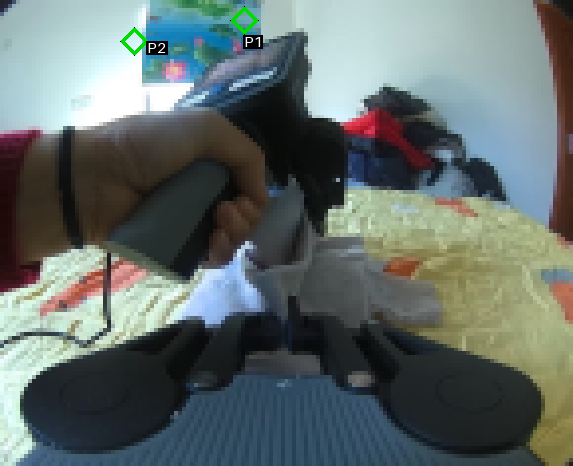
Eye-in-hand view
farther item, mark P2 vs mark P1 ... Mark P1.
